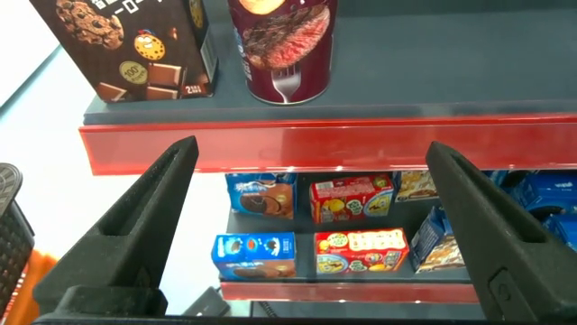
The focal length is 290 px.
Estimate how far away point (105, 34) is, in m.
0.183
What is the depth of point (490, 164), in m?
0.217
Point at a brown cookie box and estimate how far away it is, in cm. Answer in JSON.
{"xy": [137, 41], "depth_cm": 18.7}
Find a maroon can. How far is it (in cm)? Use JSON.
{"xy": [283, 27], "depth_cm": 17.0}
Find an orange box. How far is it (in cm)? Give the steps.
Location: (370, 251)
Opposite edges: (316, 254), (408, 249)
Span in pixels = sqrt((408 - 316)^2 + (254 - 249)^2) = 92 px
Physical span: about 14.9 cm
Depth = focal length * physical span / span in pixels = 290 * 14.9 / 92 = 47.0 cm
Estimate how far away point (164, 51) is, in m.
0.193
